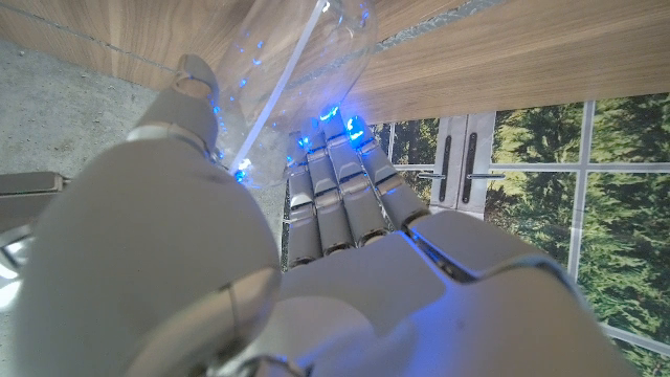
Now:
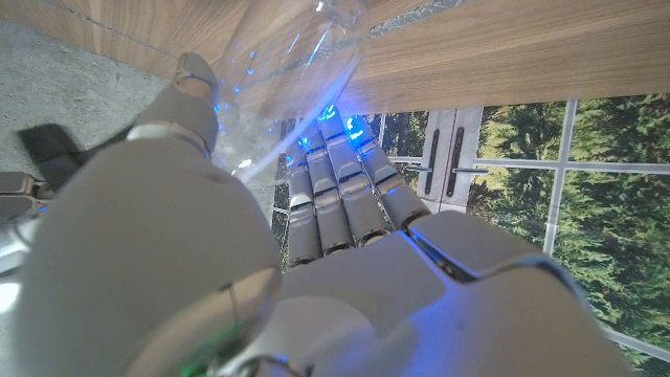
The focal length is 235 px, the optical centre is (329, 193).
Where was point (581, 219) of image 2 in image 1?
[609, 222]
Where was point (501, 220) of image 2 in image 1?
[522, 226]
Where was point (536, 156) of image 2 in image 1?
[555, 159]
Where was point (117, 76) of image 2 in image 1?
[132, 98]
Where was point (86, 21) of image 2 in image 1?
[105, 47]
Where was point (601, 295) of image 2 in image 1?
[637, 303]
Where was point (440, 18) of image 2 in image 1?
[454, 26]
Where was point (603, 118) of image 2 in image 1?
[624, 118]
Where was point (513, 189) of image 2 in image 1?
[532, 193]
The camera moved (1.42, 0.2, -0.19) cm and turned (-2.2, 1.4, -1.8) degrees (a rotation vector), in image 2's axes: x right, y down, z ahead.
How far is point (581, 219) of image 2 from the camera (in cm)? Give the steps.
In image 1: (609, 222)
Lens distortion: small
Corrected for the turn = (609, 222) rotated by (2.2, -1.4, 1.8) degrees = (593, 221)
Shift in x = 593 - 581 = 12 px
Pixels from centre = 593 - 329 = 264 px
Depth = (focal length * move right - pixels from centre * move ahead) / shift = (235 * 1.42 - 264 * (-0.19)) / 12 = (333.7 - (-50.16)) / 12 = 383.86 / 12 = 32.0 cm
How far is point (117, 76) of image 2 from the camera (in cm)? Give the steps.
In image 1: (132, 98)
Lens distortion: small, but non-square pixels can throw off triangulation
Depth ~ 60.2 cm
